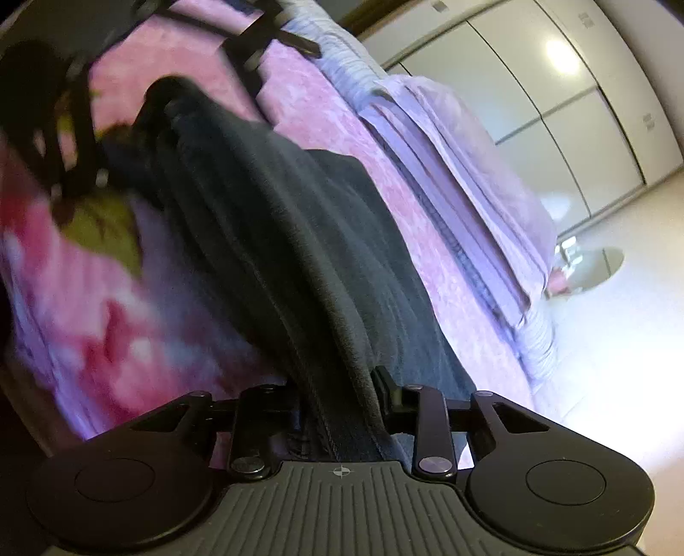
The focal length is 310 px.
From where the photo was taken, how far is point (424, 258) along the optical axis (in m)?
0.51

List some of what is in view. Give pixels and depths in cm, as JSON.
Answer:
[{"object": "garment", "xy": [274, 240], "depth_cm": 10.6}]

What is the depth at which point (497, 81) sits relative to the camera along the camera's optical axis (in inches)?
71.46

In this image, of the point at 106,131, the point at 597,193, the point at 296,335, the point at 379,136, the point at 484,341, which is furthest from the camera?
the point at 597,193

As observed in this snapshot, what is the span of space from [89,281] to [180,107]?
0.08 m

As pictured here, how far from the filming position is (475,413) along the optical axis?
3.18 inches

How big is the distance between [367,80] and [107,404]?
32.33 inches

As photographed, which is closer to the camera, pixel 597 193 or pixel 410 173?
pixel 410 173

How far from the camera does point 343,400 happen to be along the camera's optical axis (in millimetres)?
105

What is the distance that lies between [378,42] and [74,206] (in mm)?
2837

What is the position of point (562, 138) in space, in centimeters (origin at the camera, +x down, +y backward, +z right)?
(-120.5, -176.0, 173.8)

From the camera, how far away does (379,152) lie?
2.242ft

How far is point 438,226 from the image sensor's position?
76.1 cm

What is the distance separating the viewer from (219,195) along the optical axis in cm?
10.7

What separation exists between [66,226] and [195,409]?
109 mm

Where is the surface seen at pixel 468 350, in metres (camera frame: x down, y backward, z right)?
(0.082, -0.461, 0.207)

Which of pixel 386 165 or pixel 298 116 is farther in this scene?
pixel 386 165

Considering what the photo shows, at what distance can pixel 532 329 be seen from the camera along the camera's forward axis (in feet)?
2.37
